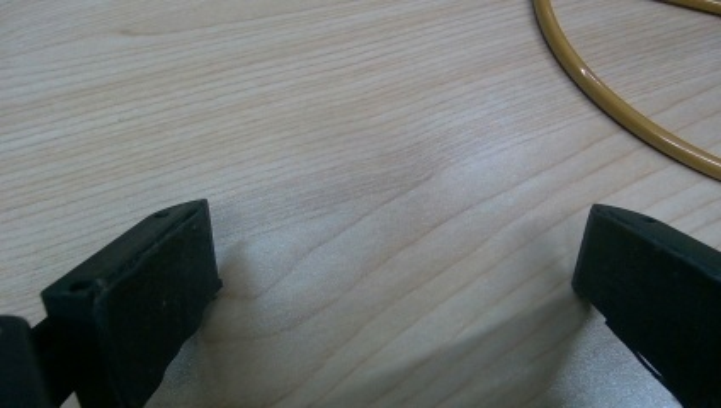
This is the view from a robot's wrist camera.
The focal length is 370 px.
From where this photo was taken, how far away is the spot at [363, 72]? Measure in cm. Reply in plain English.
The spot at [363, 72] lies at roughly 13.0cm from the camera.
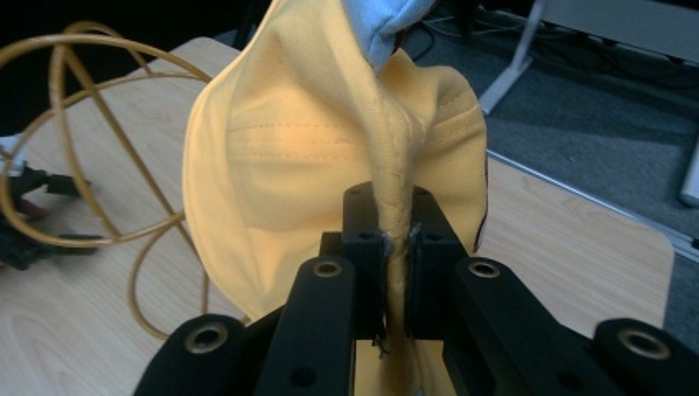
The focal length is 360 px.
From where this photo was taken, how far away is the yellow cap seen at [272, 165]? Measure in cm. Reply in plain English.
The yellow cap seen at [272, 165] lies at roughly 14.0cm from the camera.
